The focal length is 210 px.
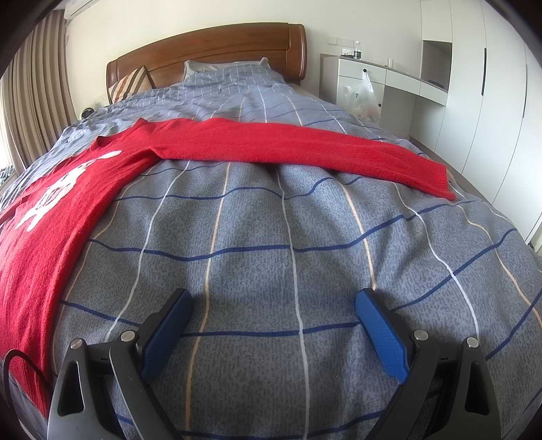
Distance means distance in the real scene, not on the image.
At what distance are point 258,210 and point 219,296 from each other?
0.206 ft

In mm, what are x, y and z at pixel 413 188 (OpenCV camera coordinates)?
(122, -29, 150)

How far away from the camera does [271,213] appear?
13.5cm

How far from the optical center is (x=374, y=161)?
17.0 cm

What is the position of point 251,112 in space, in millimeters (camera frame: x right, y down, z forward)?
(-35, -198, 349)

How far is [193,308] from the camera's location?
0.298 ft

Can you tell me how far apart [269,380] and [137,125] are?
0.48 m

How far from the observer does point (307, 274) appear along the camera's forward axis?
0.10 metres

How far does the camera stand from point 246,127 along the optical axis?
0.857 feet

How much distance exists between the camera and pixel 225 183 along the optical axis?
0.16 metres

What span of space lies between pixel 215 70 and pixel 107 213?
1.53 m

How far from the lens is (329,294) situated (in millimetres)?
94

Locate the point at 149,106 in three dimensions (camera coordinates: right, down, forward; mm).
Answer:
(-651, -629, 881)

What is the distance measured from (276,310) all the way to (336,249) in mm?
48

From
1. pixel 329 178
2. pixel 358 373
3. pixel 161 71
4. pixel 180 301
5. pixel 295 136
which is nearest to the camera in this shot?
pixel 358 373

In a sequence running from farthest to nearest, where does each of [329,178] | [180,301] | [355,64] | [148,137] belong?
[355,64] > [148,137] > [329,178] > [180,301]

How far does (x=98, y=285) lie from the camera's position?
3.56 inches

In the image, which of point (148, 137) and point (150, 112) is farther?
point (150, 112)

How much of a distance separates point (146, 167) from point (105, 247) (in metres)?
0.12

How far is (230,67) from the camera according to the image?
3.991 feet

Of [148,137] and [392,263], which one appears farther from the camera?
[148,137]

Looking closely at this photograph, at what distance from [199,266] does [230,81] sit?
1370mm

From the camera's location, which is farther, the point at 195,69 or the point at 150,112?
the point at 195,69
